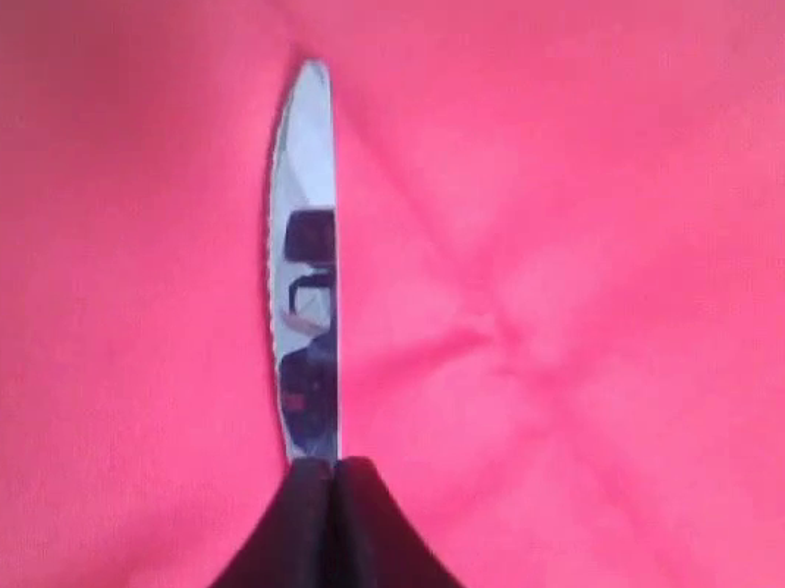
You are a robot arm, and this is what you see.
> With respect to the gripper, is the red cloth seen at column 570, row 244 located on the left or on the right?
From the hand's current position, the red cloth seen at column 570, row 244 is to the right.
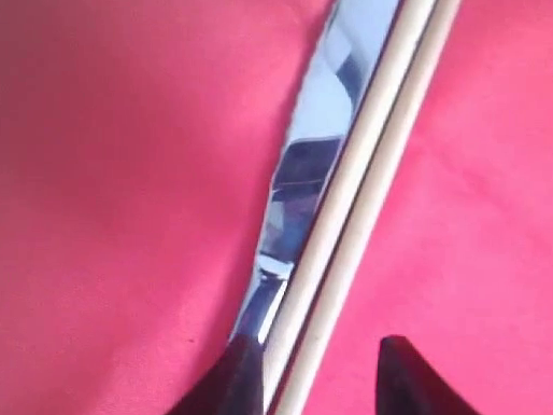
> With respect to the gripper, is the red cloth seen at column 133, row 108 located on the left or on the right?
From the hand's current position, the red cloth seen at column 133, row 108 is to the left.
